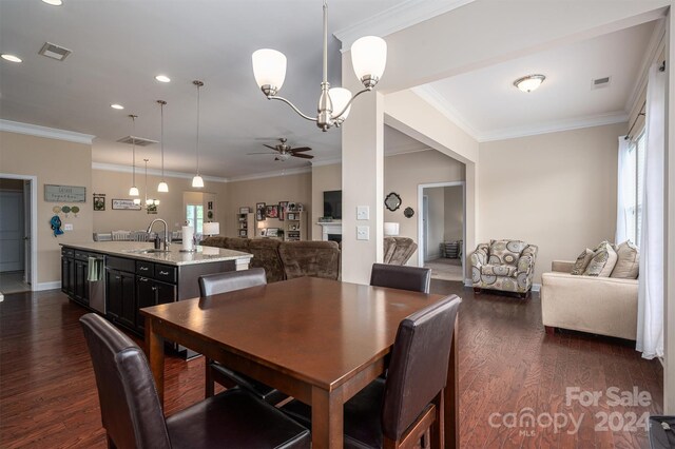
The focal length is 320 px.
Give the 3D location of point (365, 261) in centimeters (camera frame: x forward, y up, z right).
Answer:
(285, -33, 25)

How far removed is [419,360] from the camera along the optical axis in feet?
3.41

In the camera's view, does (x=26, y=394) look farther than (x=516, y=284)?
No

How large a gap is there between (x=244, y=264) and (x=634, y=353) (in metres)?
3.91

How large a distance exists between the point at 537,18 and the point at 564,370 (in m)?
2.69

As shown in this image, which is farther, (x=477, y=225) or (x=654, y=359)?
(x=477, y=225)

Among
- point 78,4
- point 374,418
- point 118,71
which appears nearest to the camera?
point 374,418

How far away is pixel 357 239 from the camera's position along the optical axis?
291 cm

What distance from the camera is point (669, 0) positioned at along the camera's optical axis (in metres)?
1.81

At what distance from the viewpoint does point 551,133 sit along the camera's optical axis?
215 inches

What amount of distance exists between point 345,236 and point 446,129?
9.54ft

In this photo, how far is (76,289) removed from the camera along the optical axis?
4.54m

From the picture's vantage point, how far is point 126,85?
3.95 m

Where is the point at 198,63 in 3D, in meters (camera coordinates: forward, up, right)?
(3.39, 1.71, -1.47)

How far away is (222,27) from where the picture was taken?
2744mm

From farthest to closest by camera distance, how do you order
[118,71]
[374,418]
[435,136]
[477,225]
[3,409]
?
[477,225] → [435,136] → [118,71] → [3,409] → [374,418]

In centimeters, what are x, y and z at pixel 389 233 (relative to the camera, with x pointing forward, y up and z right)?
(681, -19, 111)

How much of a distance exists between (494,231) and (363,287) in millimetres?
4957

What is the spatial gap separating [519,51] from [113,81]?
4296 mm

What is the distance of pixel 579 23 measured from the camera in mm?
2035

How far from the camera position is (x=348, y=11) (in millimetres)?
2537

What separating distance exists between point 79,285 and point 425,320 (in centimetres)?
522

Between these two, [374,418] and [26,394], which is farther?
[26,394]
